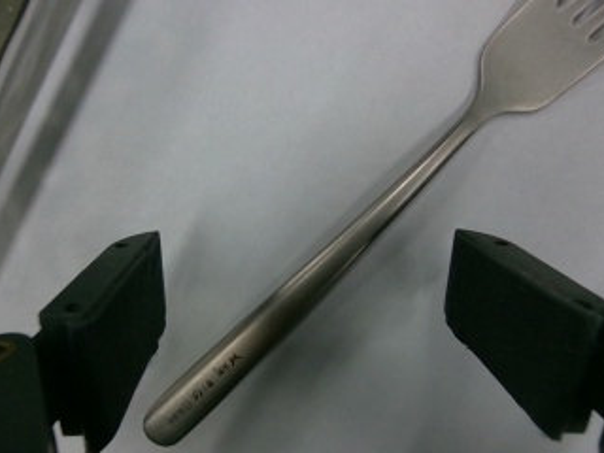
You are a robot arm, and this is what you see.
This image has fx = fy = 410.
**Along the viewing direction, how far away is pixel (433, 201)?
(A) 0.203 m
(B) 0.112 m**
B

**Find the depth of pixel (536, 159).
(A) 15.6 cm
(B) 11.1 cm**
B

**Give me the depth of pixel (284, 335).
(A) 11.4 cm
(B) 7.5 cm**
A

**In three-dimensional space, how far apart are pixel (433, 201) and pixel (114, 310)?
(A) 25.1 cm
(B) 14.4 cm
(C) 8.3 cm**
C

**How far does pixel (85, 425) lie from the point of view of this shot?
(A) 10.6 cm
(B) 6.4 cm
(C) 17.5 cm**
B

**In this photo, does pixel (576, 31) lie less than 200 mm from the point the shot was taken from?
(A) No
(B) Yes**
B

